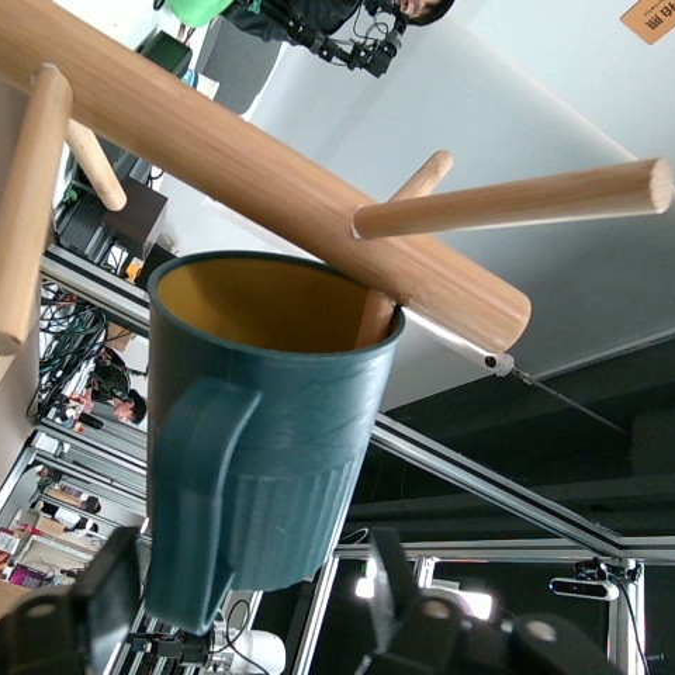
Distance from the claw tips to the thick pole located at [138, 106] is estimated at 13.0 cm.
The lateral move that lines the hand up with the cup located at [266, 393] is 0.4 cm to the right.
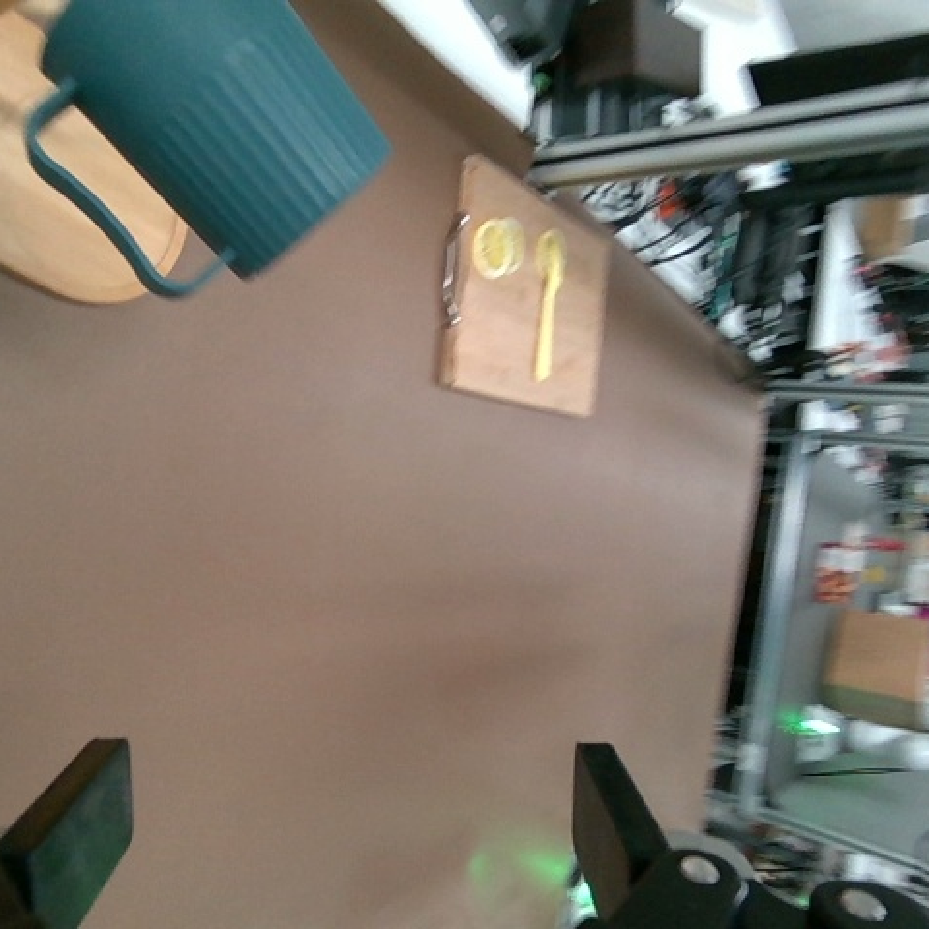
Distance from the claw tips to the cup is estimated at 20.6 cm.
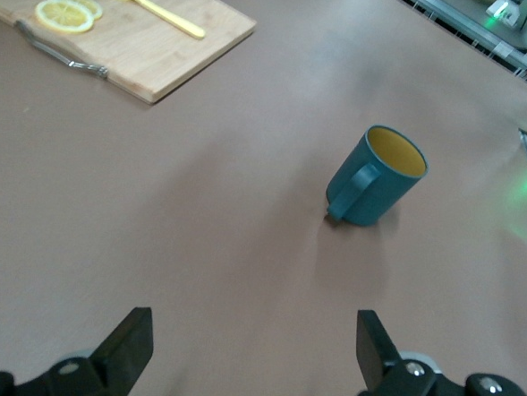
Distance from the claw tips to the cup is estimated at 22.6 cm.
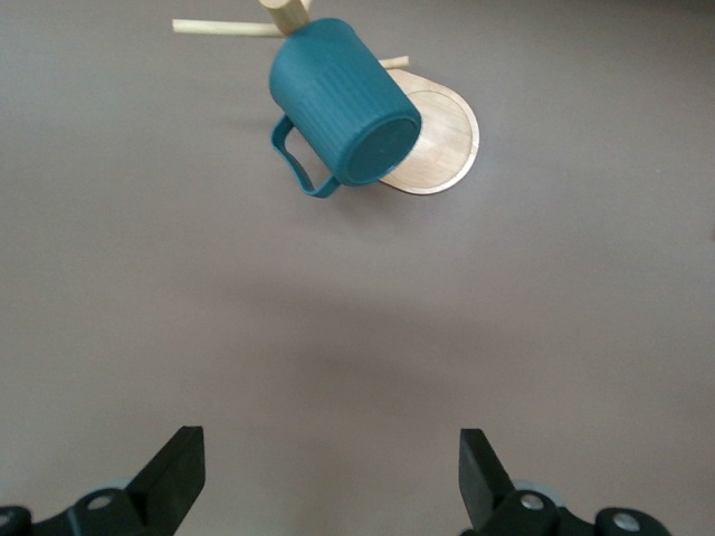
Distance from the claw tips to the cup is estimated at 23.1 cm.
